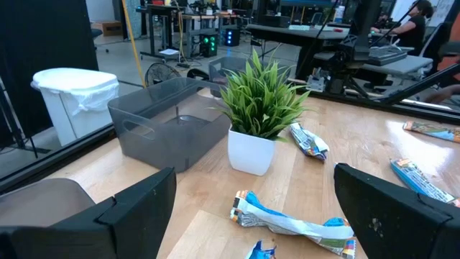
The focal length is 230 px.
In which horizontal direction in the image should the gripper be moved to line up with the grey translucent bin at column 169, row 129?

Left

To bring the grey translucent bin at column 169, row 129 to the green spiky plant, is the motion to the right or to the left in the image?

Right

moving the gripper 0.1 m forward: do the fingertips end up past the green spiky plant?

No

